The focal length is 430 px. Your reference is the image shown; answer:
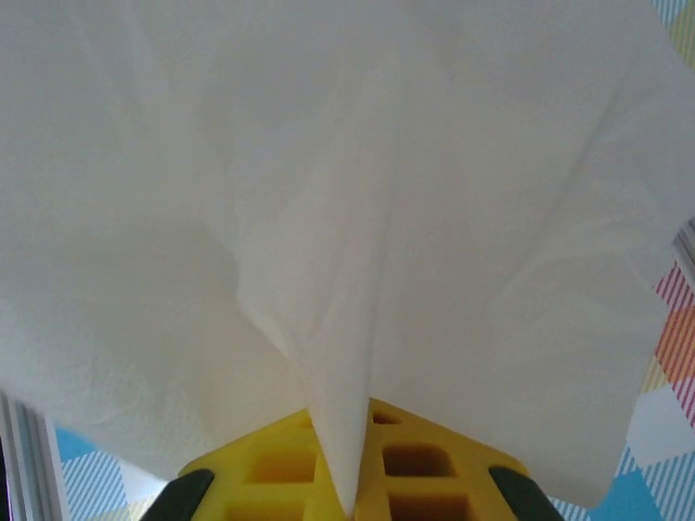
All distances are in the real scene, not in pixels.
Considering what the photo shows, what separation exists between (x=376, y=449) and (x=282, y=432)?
0.056 ft

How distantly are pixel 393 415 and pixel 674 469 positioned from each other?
27.27 inches

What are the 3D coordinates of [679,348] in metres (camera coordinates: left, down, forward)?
(-0.470, 0.121, 0.589)

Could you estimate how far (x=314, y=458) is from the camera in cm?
7.0

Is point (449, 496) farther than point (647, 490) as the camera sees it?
No

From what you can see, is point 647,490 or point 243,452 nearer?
point 243,452

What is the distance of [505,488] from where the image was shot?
57 millimetres

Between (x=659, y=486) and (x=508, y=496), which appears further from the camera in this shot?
(x=659, y=486)

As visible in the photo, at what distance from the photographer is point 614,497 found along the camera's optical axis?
1.845 ft

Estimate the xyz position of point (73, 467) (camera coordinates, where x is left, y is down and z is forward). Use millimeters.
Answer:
(402, 307, 632)

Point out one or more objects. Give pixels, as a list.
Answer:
- white napkin (326, 217)

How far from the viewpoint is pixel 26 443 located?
2.093ft

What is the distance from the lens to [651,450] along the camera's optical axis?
56.9 cm

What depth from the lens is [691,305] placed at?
59.8 cm

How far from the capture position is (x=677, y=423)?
573mm

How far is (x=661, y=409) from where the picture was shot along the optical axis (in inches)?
22.73

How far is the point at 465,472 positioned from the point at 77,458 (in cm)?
75.5

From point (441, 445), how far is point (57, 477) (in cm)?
76.8
